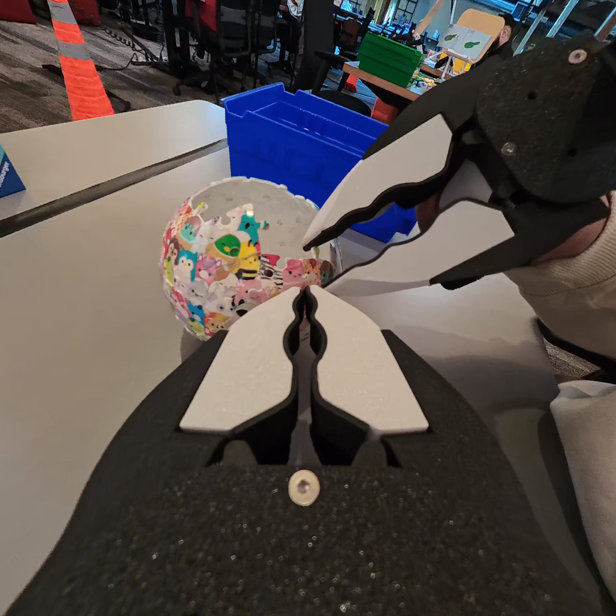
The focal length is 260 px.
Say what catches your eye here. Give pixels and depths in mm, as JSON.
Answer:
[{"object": "orange cone", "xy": [80, 66], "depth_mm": 1219}, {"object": "half-built puzzle ball", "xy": [213, 266], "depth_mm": 134}, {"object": "blue bin", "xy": [300, 143], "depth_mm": 329}, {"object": "grey table", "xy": [83, 316], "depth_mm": 212}]

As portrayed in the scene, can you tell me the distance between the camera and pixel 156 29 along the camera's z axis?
331.1 centimetres

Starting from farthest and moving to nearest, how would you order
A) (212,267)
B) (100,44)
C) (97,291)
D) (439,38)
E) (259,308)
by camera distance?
(439,38)
(100,44)
(97,291)
(212,267)
(259,308)

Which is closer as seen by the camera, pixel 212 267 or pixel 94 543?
pixel 94 543

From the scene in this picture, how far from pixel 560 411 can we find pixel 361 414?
29.1cm

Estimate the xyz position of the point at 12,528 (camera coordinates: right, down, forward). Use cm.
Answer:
(-15.3, 11.4, 13.4)

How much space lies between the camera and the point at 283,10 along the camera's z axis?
3.28m

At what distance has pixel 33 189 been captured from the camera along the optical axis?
28.7 cm

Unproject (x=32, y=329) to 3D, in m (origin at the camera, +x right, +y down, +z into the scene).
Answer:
(-0.209, 0.017, 0.197)

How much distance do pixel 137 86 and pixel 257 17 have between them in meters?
1.26

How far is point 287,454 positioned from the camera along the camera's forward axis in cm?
18.6

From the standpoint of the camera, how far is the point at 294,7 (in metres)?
3.22

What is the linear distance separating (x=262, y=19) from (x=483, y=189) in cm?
368.0

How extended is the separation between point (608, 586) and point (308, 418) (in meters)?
0.24

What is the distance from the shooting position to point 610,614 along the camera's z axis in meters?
0.17

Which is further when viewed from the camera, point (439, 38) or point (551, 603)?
point (439, 38)

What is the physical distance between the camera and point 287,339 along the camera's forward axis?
0.303 ft

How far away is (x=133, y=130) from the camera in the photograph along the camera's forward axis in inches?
16.83
